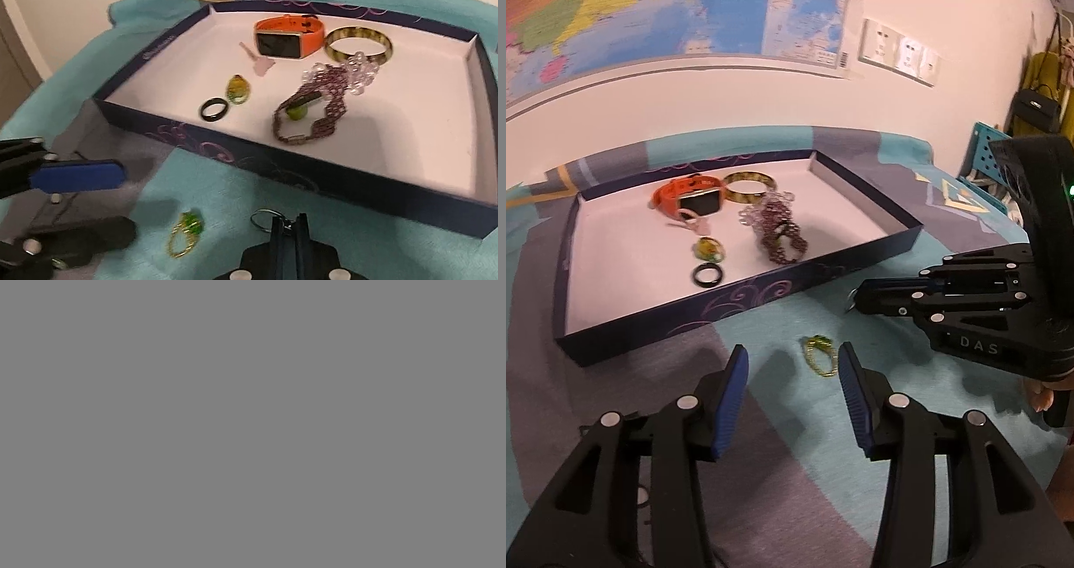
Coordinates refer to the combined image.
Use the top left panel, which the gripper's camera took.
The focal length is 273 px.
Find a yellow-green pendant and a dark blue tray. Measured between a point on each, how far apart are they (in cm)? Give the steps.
Yellow-green pendant: pixel (238, 88), depth ≈ 19.4 cm
Dark blue tray: pixel (285, 161), depth ≈ 12.9 cm
Offset in the image plane ≈ 6.3 cm
Depth offset = 19.4 - 12.9 = 6.5 cm
Straight-line distance = sqrt(offset in the image plane^2 + depth offset^2) = sqrt(6.3^2 + 6.5^2) = 9.1 cm
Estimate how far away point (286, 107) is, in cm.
17.3
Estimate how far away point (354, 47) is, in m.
0.23
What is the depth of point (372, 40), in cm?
23.5
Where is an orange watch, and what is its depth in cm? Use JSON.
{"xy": [285, 40], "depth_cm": 21.2}
